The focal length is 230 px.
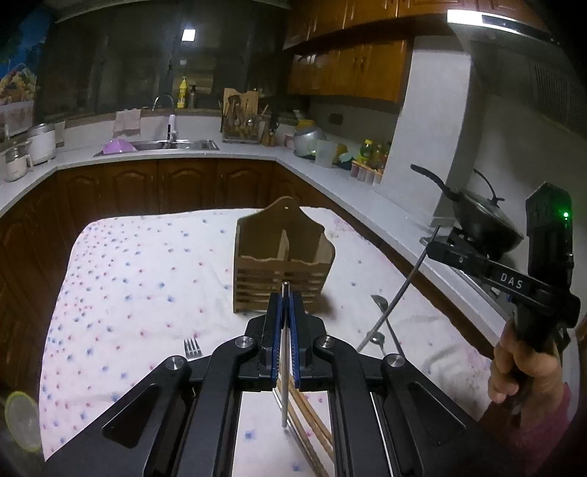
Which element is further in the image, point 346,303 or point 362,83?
point 362,83

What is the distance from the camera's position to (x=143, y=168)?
1.050 meters

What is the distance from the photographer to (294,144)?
1421mm

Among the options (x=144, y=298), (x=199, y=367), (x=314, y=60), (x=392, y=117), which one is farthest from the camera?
(x=314, y=60)

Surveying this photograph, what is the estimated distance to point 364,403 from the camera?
0.048 meters

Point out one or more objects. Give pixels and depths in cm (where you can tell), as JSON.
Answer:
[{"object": "worktop", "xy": [147, 279], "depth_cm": 37.3}, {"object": "thin straight metal chopstick", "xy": [283, 374]}, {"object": "metal fork", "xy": [192, 348], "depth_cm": 28.3}, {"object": "brown slatted wooden utensil holder", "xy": [283, 253], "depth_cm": 32.3}]

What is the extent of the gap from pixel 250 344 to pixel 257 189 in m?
1.402

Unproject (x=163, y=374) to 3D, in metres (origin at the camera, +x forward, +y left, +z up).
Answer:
(0.058, 0.040, -0.044)

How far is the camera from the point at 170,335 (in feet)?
0.950

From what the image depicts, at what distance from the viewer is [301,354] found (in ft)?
0.243

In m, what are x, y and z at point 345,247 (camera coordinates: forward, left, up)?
(0.609, -0.174, -0.016)

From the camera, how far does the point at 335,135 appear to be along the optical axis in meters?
1.616

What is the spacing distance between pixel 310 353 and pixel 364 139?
1.574m

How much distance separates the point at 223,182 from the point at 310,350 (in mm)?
1340

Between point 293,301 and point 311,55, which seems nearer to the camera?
point 293,301

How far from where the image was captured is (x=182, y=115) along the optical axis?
139.7 cm

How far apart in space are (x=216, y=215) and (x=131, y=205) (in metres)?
0.890

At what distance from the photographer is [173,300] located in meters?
0.349
